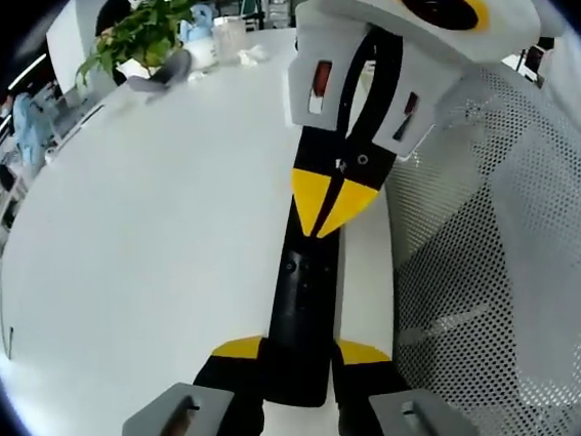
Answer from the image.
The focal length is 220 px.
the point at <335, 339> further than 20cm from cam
No.
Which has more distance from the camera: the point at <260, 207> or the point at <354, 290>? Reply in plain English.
Given the point at <354, 290> and the point at <260, 207>, the farther one from the lens is the point at <260, 207>.
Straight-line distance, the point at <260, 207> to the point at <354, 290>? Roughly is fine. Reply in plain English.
The point at <260, 207> and the point at <354, 290> sit about 10cm from each other.
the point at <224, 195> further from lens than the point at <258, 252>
Yes.
